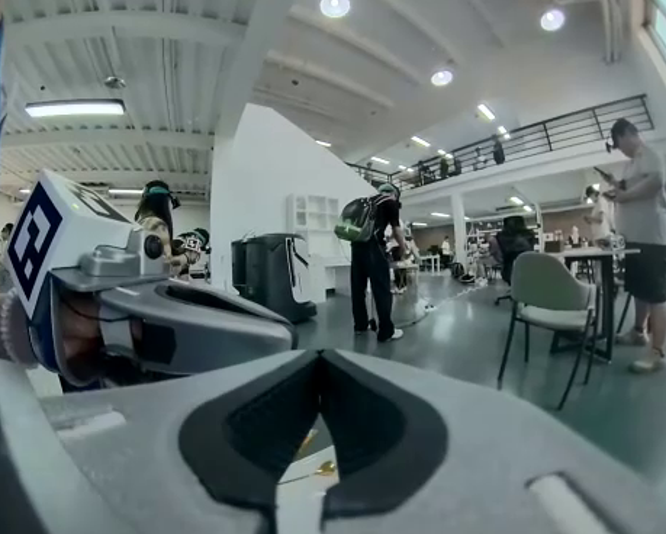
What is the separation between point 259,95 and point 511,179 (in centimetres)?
702.4

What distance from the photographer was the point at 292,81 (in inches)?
185.86

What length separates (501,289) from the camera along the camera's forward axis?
3.515 meters

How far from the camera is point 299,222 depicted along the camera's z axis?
3697 mm

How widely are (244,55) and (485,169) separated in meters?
5.577

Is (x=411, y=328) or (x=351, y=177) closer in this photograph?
(x=411, y=328)

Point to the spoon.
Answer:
[324, 469]

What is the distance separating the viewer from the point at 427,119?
17.422ft

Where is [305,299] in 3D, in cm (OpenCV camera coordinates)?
(-32.3, 38.9, 258.0)

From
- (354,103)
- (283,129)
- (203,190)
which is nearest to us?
(283,129)

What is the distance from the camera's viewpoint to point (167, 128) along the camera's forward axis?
2162 mm

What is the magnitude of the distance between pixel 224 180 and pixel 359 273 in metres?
2.002

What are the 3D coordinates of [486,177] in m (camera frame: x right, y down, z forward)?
(3.842, -2.115, 4.541)

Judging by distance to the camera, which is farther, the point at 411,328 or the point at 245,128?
the point at 245,128

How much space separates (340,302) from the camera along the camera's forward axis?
11.685 ft

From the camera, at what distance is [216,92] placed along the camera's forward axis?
5.659 feet

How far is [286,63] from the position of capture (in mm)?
4051

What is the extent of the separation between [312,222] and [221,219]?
1738mm
